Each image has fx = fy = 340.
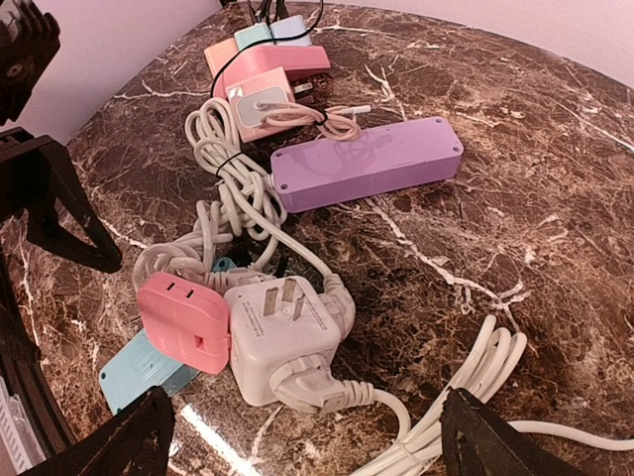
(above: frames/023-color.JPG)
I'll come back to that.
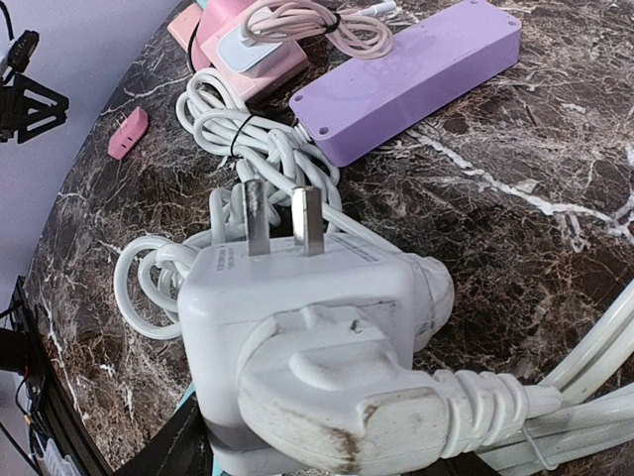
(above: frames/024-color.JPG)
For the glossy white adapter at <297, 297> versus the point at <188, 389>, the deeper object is the point at <188, 389>.
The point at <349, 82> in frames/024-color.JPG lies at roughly 18.6 cm from the camera.
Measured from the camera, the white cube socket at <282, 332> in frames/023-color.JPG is 17.7 cm away.
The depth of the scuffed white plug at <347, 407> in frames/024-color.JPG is 4.9 cm.
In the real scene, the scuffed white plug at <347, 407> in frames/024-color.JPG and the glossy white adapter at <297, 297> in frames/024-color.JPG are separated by 2.6 cm, point to point.
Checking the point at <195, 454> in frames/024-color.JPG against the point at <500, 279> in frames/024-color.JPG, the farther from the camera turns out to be the point at <500, 279> in frames/024-color.JPG.
